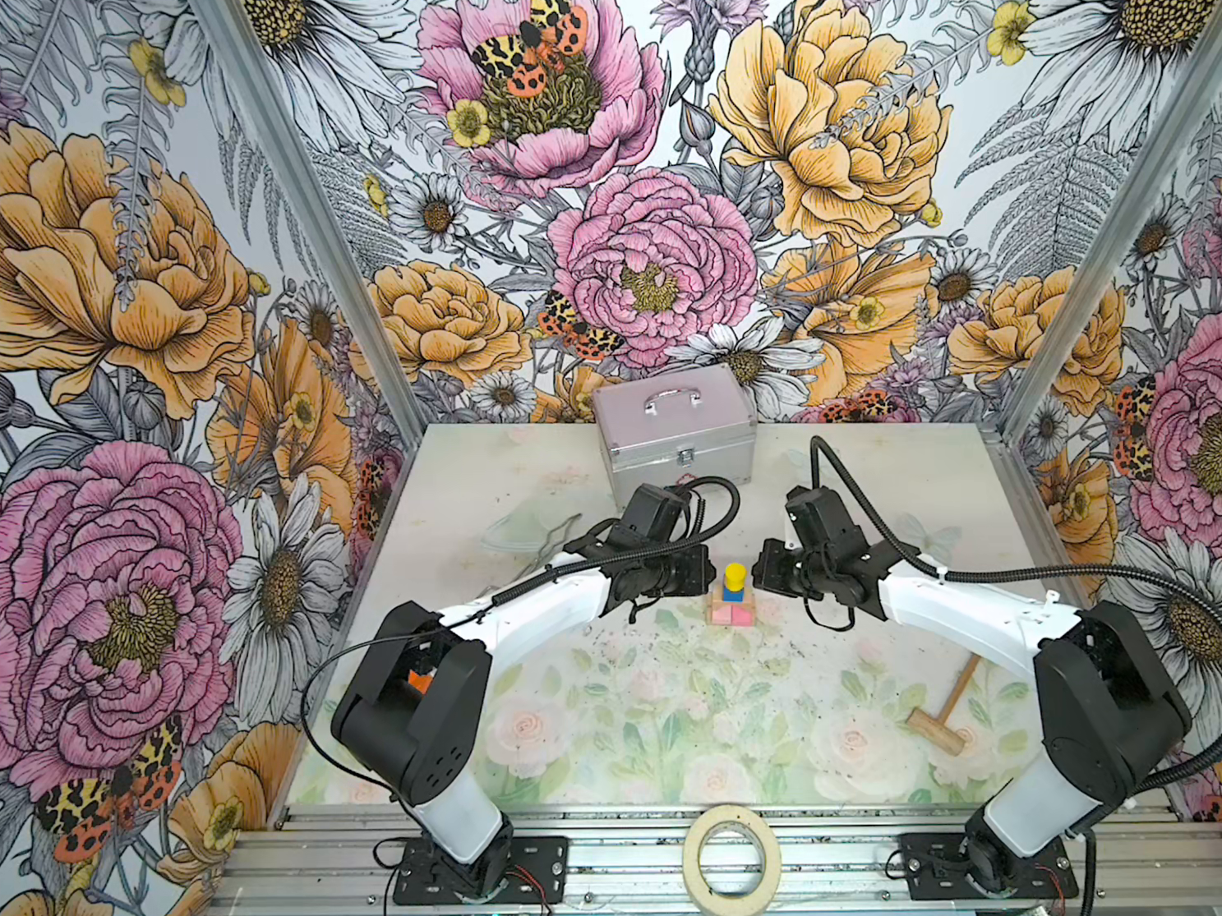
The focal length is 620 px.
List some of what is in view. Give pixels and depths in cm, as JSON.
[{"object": "wooden toy mallet", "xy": [934, 730], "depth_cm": 84.0}, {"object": "masking tape roll", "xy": [698, 886], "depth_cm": 71.6}, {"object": "aluminium front rail", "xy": [638, 893], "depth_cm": 74.4}]
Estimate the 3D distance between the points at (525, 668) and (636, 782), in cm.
23.3
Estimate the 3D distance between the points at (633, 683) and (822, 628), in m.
0.303
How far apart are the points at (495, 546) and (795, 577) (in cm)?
53.7
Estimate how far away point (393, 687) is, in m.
0.489
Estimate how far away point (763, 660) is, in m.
0.930
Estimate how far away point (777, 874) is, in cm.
72.8
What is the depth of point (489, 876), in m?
0.661
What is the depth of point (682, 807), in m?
0.811
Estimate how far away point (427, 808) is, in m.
0.524
